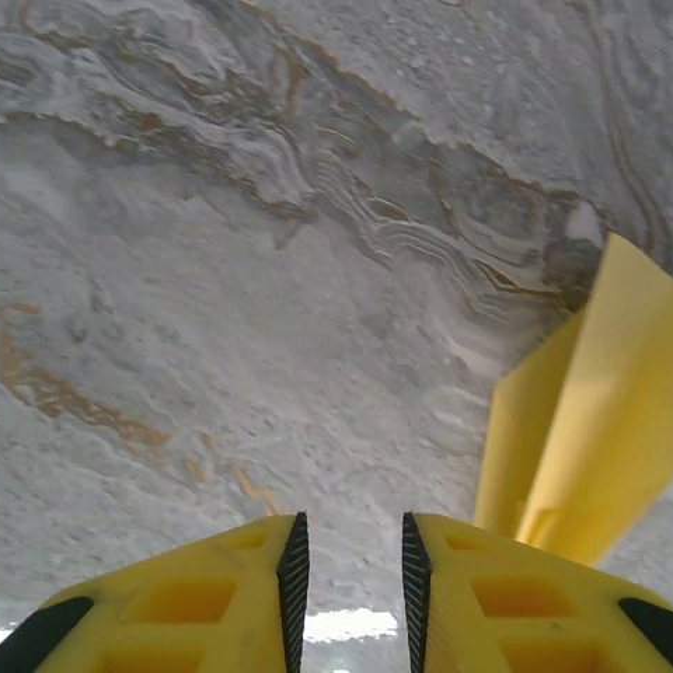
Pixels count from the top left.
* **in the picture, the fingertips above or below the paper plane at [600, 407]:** below
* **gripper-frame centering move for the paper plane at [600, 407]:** 9.2cm to the right / 4.0cm down
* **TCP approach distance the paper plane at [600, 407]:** 10.6cm
